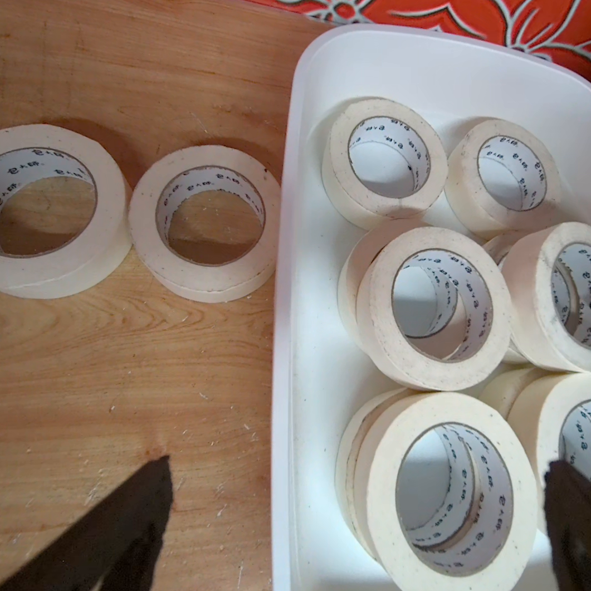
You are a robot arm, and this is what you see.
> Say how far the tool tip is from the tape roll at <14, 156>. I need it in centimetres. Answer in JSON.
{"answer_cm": 32.7}
